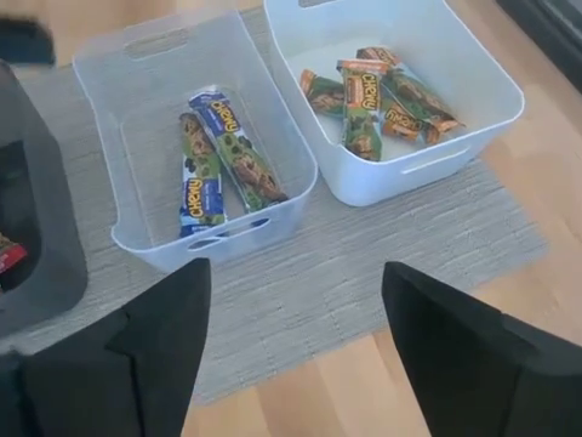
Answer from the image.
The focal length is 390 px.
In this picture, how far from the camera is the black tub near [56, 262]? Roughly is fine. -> 255 mm.
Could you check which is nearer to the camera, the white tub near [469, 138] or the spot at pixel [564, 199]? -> The white tub near [469, 138].
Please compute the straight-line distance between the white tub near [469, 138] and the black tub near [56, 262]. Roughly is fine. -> 292 mm.
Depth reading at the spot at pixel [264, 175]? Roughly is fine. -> 333 mm.
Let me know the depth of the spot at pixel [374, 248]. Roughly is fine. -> 326 mm.
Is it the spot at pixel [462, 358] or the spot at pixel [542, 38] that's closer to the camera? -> The spot at pixel [462, 358].
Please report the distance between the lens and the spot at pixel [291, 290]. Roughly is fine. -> 310 mm.
